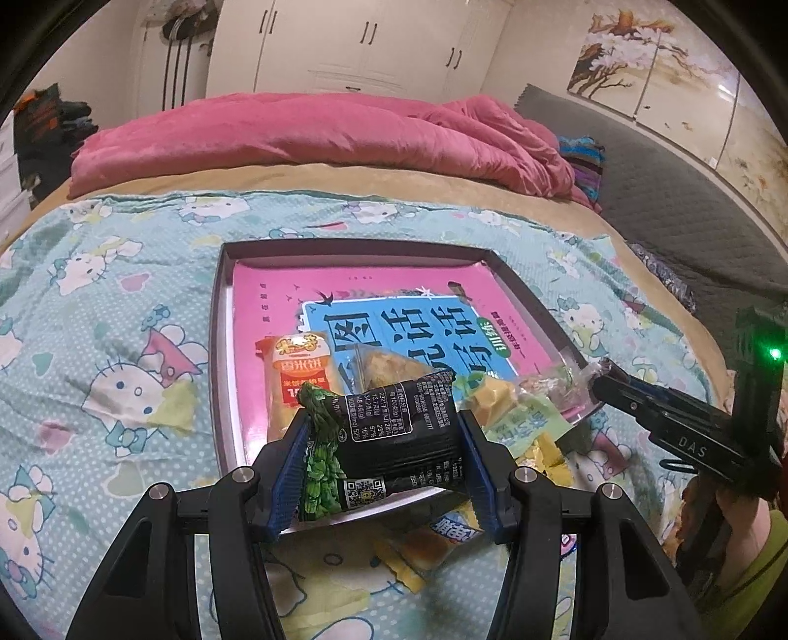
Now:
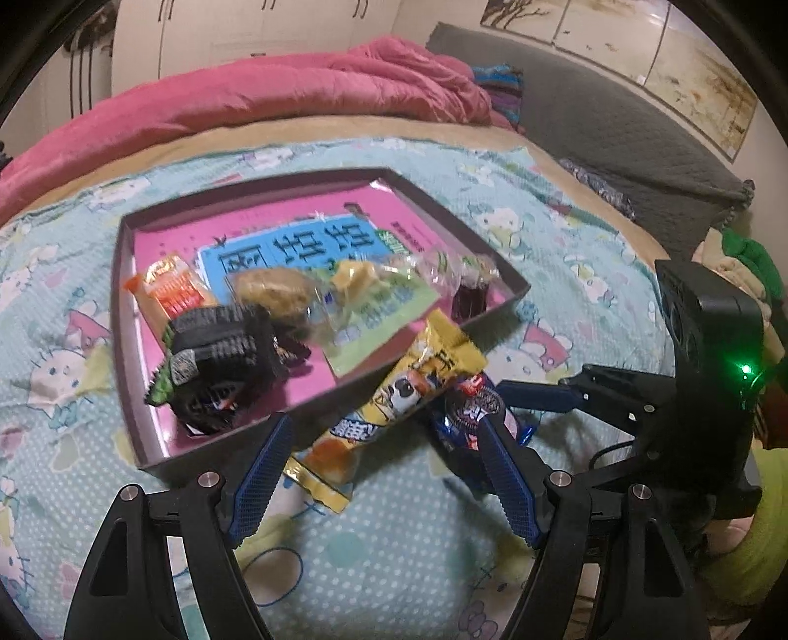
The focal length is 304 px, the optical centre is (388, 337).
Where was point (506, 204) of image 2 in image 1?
[589, 300]
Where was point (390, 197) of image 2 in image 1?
[491, 283]
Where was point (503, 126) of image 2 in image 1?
[581, 203]
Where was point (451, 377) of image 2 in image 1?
hidden
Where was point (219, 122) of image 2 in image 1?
[323, 157]
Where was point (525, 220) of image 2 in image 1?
[604, 319]
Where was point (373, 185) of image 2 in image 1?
[476, 266]
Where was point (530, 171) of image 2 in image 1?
[611, 263]
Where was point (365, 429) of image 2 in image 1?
[467, 532]
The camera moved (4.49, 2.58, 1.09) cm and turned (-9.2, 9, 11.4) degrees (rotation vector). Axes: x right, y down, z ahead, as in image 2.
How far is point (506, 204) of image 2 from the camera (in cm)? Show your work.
Same point in image 1: (589, 300)
Lens distortion: too large to triangulate
Depth ≈ 41.2 cm
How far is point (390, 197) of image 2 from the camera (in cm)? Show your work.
Same point in image 1: (491, 283)
Lens distortion: too large to triangulate
Depth ≈ 32.7 cm
